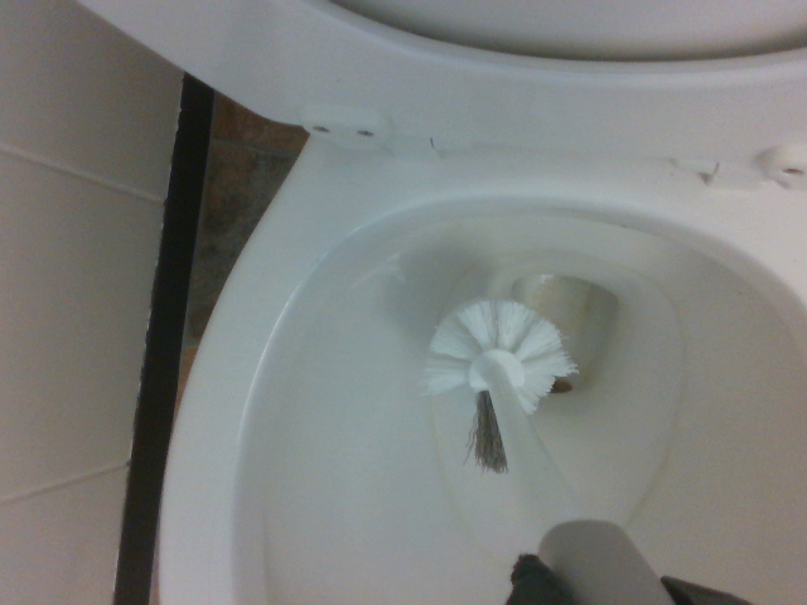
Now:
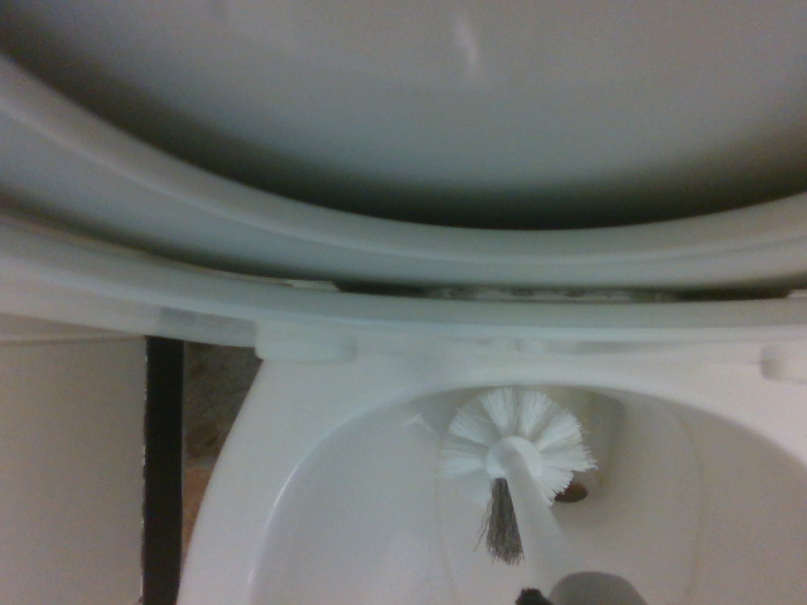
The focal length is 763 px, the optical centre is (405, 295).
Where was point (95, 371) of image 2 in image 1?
[115, 242]
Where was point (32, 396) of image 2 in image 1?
[55, 247]
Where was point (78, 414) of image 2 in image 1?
[95, 278]
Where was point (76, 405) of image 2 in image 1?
[94, 269]
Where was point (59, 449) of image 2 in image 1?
[74, 306]
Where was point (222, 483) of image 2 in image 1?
[251, 271]
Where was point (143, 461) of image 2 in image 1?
[148, 344]
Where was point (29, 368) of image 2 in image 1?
[56, 220]
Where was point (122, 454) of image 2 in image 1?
[131, 330]
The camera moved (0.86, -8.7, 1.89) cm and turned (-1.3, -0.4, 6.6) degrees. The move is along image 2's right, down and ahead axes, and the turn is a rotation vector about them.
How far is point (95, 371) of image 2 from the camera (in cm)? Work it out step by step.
In image 1: (115, 242)
Lens distortion: small
Corrected for the turn = (115, 242) rotated by (1.3, 0.4, -6.6) degrees = (116, 258)
Shift in y = 258 - 371 = -113 px
Pixels from centre = 258 - 295 = -37 px
Depth = (focal length × move down - pixels from centre × move ahead) / shift = (763 × (-8.7) - (-37) × 1.89) / (-113) = (-6638.1 - (-69.93)) / (-113) = -6568.17 / (-113) = 58.1 cm
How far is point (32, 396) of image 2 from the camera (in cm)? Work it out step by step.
In image 1: (55, 247)
Lens distortion: small
Corrected for the turn = (55, 247) rotated by (1.3, 0.4, -6.6) degrees = (57, 270)
Shift in y = 270 - 396 = -126 px
Pixels from centre = 270 - 295 = -25 px
Depth = (focal length × move down - pixels from centre × move ahead) / shift = (763 × (-8.7) - (-25) × 1.89) / (-126) = (-6638.1 - (-47.25)) / (-126) = -6590.85 / (-126) = 52.3 cm
